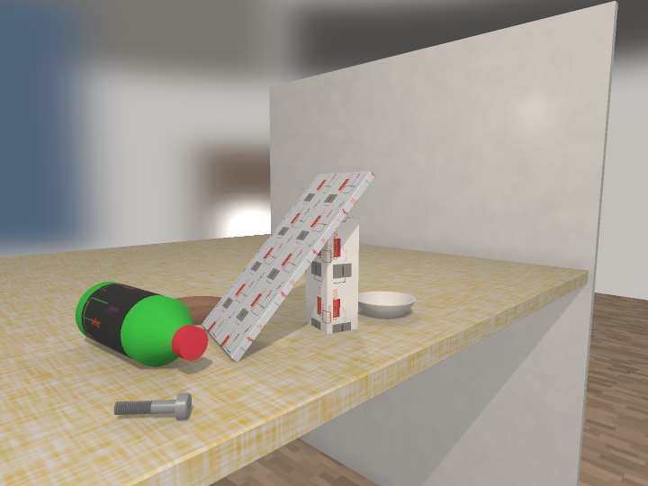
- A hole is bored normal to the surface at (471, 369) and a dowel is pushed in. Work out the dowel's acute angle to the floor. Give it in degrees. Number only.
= 0
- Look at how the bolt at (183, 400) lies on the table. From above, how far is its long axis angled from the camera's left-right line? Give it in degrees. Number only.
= 4
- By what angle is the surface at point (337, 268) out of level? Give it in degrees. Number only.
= 90
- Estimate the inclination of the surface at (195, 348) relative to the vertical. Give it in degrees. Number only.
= 0
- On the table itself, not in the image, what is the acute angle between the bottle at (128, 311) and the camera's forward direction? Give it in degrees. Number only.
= 51
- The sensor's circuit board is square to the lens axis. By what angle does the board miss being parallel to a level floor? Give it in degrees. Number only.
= 83
